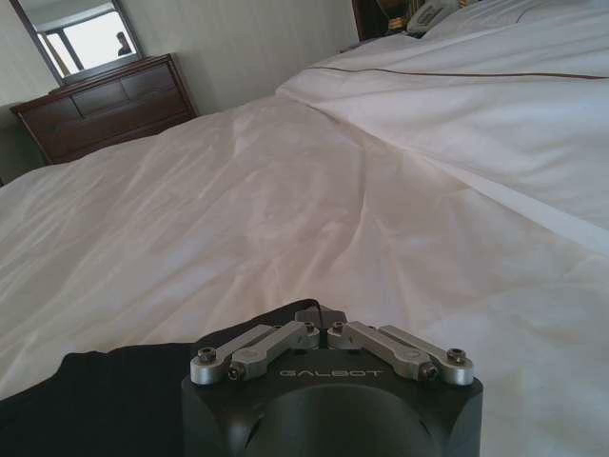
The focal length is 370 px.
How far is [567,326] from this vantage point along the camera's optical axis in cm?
26.6

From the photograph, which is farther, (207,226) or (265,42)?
(265,42)

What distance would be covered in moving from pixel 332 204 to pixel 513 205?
0.22 meters

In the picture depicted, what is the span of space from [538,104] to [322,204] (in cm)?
27.8

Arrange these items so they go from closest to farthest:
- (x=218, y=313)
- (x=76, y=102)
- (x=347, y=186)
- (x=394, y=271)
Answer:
(x=394, y=271)
(x=218, y=313)
(x=347, y=186)
(x=76, y=102)

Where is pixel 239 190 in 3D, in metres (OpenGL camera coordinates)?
(-0.106, 0.069, -0.647)

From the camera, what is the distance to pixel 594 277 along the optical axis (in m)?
0.30

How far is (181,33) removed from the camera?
114.60 inches

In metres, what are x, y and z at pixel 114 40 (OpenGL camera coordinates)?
(-1.413, 1.449, -2.811)

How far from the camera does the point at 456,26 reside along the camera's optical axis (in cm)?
131.6

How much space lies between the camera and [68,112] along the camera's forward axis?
2.59 meters

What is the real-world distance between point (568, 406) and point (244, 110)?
4.083ft

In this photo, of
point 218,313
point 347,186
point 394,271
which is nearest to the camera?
point 394,271

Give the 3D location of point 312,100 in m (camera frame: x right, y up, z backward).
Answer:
(0.035, 0.379, -1.082)

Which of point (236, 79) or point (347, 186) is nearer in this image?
point (347, 186)

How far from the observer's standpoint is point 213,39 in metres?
2.98

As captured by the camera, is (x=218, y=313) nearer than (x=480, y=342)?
No

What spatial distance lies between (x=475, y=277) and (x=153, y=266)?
397mm

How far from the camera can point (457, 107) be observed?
0.50 meters

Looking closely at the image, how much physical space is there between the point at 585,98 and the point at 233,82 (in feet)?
10.23

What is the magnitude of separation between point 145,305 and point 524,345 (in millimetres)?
386

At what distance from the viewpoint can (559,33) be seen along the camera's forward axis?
20.81 inches

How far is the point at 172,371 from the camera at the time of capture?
33.2cm
